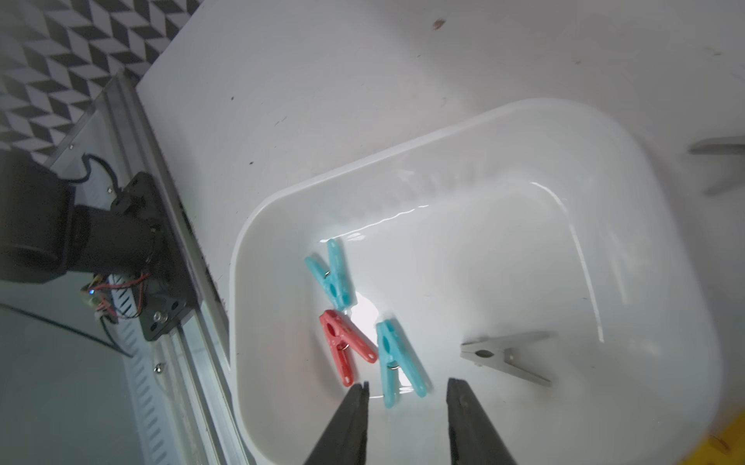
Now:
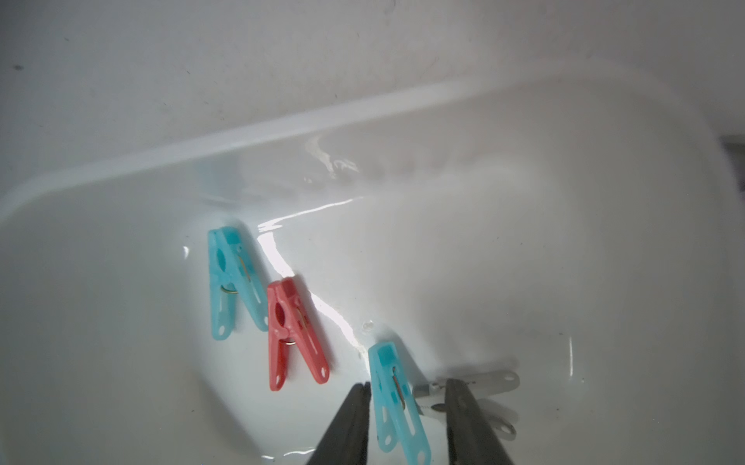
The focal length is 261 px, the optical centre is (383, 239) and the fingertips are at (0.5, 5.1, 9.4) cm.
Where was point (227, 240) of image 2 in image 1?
[329, 253]
